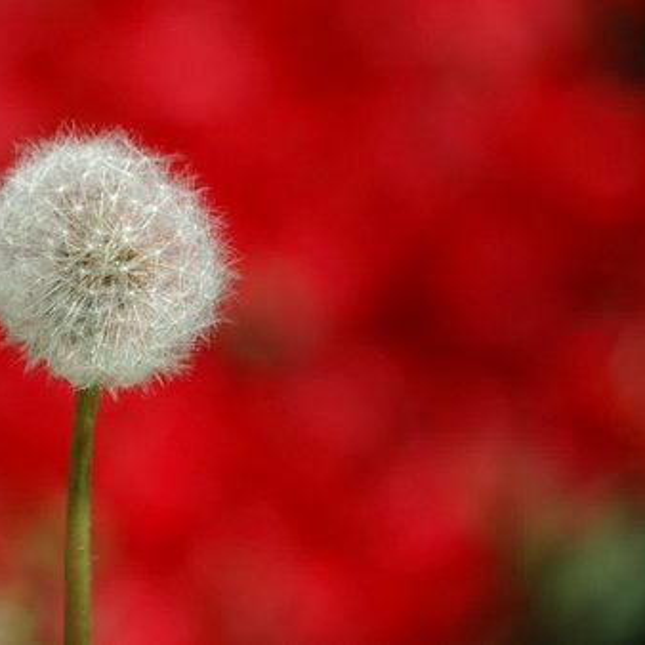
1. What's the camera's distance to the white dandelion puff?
14.2 in
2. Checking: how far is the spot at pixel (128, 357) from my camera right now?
13.8 in
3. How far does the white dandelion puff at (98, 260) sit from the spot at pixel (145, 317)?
0.5 in
